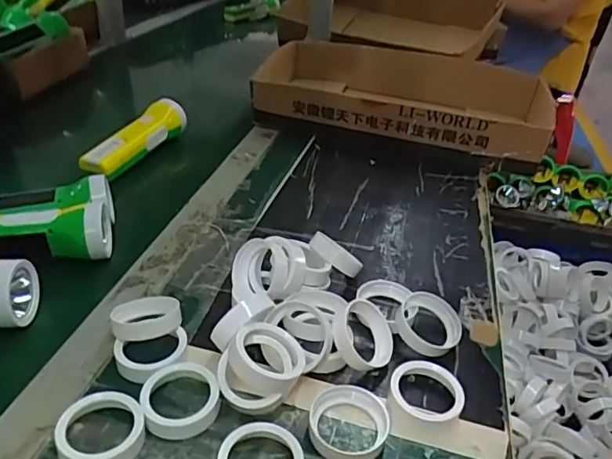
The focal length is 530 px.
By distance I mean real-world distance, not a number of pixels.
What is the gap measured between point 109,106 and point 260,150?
0.573m

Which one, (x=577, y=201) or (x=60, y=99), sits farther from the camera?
(x=577, y=201)

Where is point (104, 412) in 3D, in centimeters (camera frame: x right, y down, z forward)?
(-13.8, 12.5, 36.6)

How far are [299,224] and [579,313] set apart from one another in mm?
488

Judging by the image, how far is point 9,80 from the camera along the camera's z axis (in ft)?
2.538

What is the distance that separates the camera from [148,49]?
120.3cm

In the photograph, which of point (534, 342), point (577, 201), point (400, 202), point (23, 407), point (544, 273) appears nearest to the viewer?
point (23, 407)

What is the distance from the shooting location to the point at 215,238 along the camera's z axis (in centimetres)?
55.1

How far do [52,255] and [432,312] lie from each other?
0.350 metres

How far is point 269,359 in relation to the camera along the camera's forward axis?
0.398m

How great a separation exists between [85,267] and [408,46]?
2.469 ft

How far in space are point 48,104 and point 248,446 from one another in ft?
2.421

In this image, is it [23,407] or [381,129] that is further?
[381,129]

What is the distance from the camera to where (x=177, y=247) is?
530 mm

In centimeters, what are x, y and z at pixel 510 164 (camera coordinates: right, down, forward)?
(28.6, -9.2, 74.6)

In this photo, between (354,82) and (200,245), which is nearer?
(200,245)

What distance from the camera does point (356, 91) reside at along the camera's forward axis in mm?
957

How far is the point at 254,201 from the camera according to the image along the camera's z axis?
61.5 centimetres

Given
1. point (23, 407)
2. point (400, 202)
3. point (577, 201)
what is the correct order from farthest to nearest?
1. point (577, 201)
2. point (400, 202)
3. point (23, 407)

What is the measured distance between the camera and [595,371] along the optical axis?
740 millimetres

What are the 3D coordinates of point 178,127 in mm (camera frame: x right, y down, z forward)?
(-174, -139, 728)

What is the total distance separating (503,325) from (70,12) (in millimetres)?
884

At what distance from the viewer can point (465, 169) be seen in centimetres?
76.5
